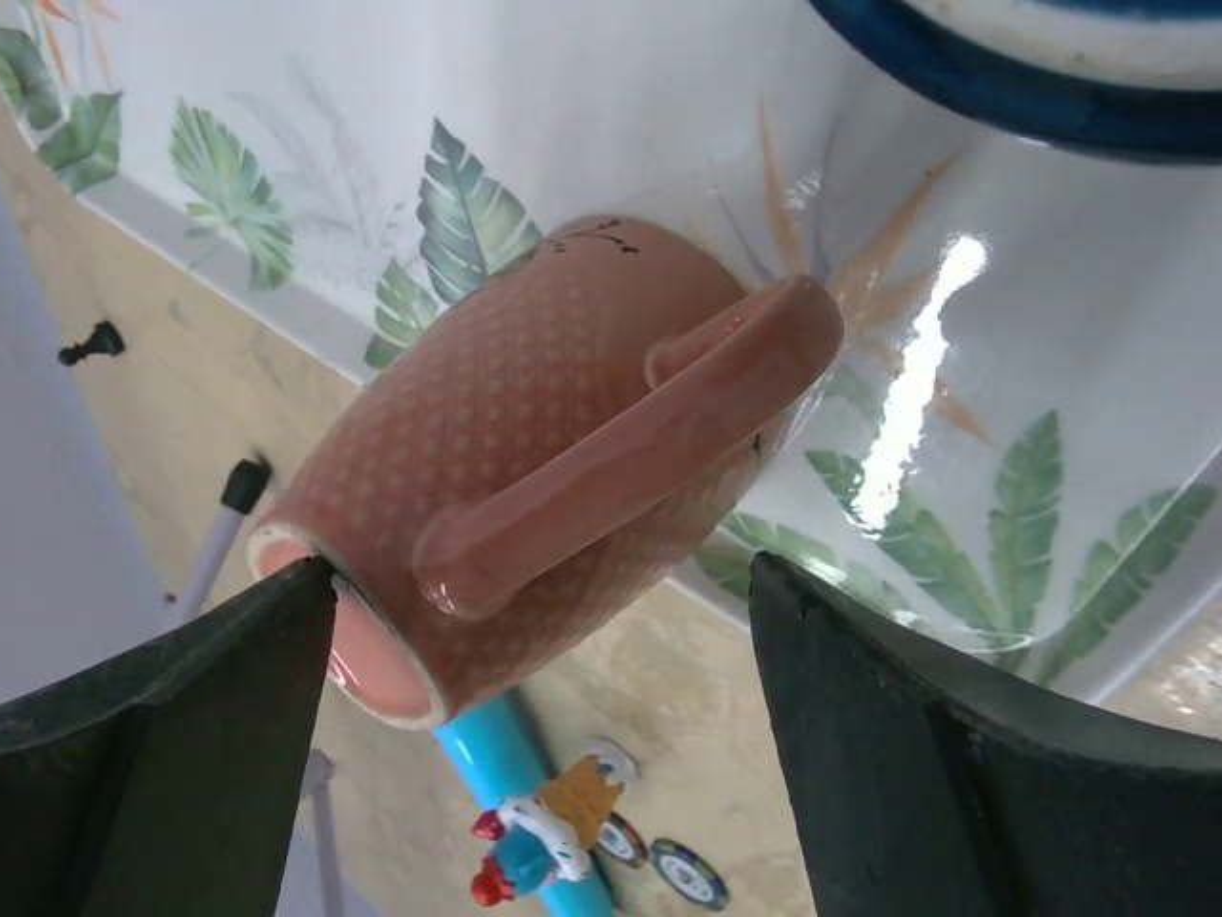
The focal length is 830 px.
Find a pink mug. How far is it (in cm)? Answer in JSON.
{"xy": [583, 478], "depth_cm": 12.4}
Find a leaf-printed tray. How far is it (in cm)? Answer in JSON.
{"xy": [1066, 440], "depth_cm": 15.6}
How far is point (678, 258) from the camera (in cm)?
17.9
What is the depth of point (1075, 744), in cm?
6.8
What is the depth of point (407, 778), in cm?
56.2
